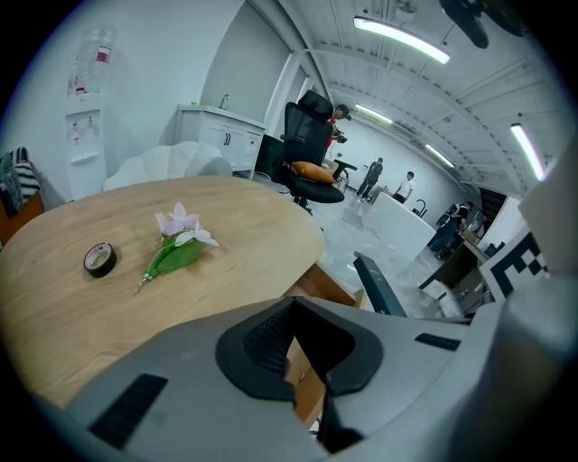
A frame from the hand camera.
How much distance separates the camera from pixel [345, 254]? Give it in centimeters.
115.5 cm.
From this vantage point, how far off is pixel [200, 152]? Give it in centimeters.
81.2 cm.
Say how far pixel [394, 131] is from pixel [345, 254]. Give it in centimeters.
458.5 cm.
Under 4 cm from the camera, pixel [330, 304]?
No.
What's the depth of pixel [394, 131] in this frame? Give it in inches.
118.0 in.
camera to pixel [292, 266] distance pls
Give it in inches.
9.9 in.
